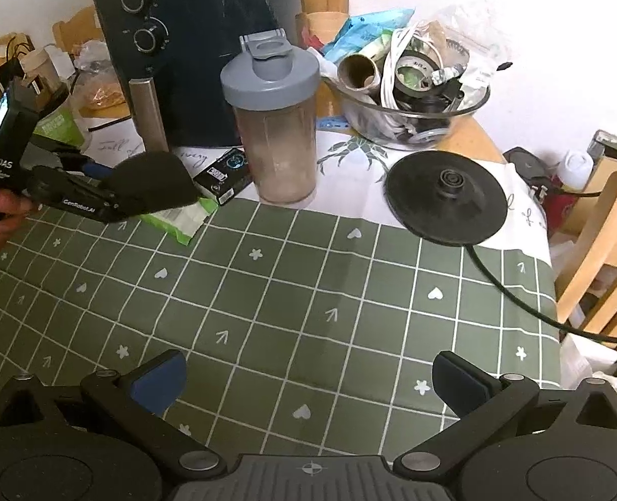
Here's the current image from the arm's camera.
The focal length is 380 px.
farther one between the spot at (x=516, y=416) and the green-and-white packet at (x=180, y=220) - The green-and-white packet at (x=180, y=220).
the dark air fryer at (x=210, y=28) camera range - 0.343 metres.
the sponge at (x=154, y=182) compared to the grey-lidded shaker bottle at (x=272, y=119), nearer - The grey-lidded shaker bottle.
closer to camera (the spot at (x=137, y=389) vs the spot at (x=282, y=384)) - The spot at (x=137, y=389).
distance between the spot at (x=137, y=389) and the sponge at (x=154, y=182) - 0.310 metres.
